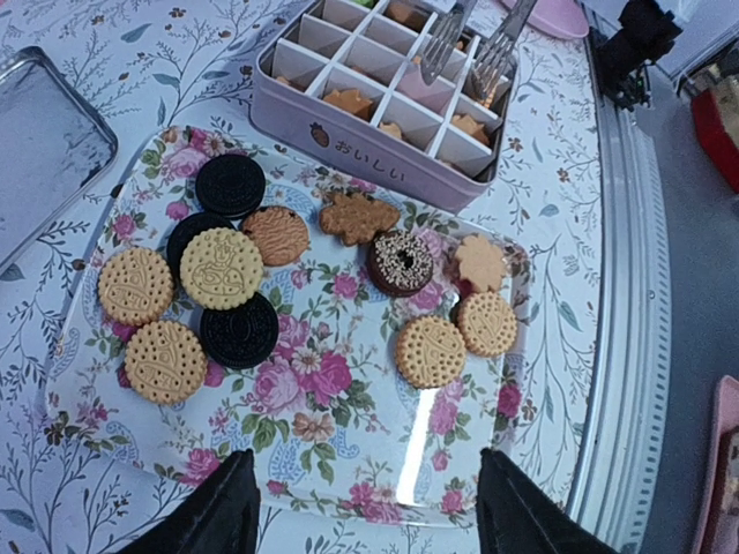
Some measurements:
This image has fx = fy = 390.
To close the sideways distance to the golden round biscuit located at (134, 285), should the arm shift left or right as seen by the wrist camera?
[A] left [B] right
[A] left
Suppose the golden round biscuit gets bumped rightward in the photo. Does that move it toward the centre?
[A] no [B] yes
[B] yes
